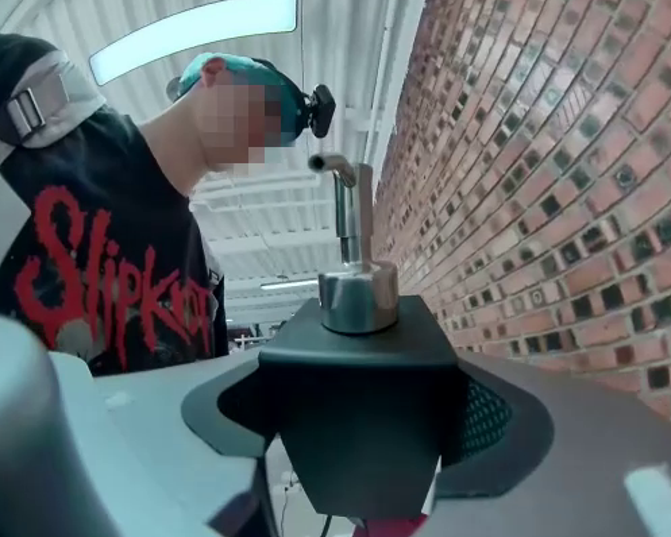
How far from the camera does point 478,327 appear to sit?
618mm

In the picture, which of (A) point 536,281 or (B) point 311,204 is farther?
(B) point 311,204

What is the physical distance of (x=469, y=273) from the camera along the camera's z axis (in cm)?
64.5

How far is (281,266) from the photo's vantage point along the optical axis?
3.862 metres

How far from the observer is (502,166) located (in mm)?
406

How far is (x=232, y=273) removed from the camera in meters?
3.796

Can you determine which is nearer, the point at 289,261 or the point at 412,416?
the point at 412,416

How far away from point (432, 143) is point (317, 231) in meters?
2.310

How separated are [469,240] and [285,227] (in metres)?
2.503

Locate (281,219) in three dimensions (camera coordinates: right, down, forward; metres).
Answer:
(-0.711, -0.631, 2.605)

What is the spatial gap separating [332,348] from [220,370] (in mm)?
47

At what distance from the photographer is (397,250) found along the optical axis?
4.430ft

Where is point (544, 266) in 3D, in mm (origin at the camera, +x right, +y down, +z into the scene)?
(492, 9, 340)

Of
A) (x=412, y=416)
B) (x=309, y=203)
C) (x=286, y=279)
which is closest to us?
(x=412, y=416)

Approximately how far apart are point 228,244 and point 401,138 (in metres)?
2.772

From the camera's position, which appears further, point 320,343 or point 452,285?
point 452,285

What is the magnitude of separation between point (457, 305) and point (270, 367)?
0.843 metres

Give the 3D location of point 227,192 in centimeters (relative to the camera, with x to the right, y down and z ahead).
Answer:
(-108.1, -72.4, 185.2)

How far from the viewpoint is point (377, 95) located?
3.020 feet

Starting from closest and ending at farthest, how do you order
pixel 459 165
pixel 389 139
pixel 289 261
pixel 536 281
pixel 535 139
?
pixel 535 139, pixel 536 281, pixel 459 165, pixel 389 139, pixel 289 261

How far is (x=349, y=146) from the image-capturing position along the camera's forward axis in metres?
1.637

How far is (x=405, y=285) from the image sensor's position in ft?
4.213

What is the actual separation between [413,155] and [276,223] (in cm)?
213.7
